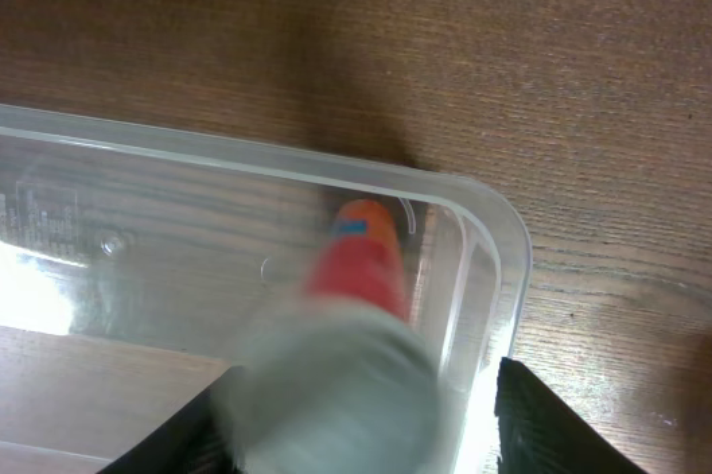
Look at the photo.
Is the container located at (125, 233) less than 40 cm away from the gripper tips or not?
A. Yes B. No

A

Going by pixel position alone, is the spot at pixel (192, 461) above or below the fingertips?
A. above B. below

B

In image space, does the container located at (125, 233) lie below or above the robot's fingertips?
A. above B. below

A

